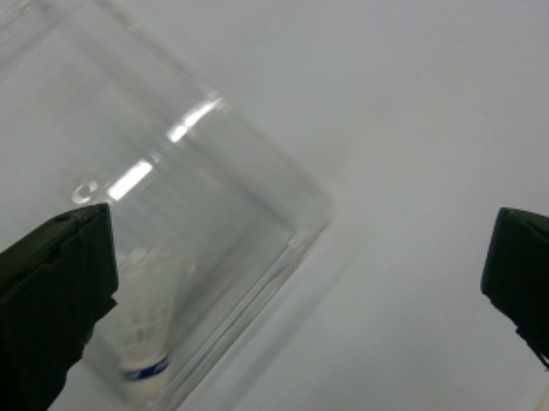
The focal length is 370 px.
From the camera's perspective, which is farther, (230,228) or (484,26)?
(484,26)

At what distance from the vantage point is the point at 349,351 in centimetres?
23.8

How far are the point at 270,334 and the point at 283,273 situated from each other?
3.9cm

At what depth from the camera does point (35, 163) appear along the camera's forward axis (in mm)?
235

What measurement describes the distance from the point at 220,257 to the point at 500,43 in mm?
269

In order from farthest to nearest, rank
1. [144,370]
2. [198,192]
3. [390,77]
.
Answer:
[390,77] > [198,192] > [144,370]

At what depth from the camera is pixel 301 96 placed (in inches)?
10.40

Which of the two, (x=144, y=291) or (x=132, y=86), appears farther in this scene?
(x=132, y=86)

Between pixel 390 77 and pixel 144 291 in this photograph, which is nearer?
pixel 144 291

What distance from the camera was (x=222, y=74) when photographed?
0.260 meters

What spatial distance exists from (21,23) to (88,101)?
7.5 cm

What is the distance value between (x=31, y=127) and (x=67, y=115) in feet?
0.079

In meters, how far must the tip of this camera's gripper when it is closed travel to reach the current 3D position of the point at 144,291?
0.138

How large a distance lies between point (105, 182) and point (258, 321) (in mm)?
132

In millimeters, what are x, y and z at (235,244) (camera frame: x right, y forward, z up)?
(-25, 240, -25)

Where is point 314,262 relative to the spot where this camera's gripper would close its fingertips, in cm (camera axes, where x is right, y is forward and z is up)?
(2.0, 13.1, -3.0)

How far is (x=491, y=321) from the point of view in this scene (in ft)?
0.829

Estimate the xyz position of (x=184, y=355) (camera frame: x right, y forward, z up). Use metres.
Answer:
(-0.055, 0.224, -0.091)

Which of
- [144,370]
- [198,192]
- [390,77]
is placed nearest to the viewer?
[144,370]

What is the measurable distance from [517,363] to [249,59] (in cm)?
27.6

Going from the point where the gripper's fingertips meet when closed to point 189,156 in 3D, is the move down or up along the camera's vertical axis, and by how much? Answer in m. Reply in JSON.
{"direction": "up", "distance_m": 0.040}

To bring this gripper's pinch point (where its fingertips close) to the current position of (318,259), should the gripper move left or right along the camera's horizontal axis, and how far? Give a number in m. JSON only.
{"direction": "right", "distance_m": 0.022}

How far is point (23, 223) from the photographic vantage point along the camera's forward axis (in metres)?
0.227

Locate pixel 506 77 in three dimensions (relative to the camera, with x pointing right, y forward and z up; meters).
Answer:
(0.178, 0.288, 0.098)

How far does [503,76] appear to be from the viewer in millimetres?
288

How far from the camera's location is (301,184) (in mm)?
253

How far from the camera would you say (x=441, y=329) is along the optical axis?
0.247 metres
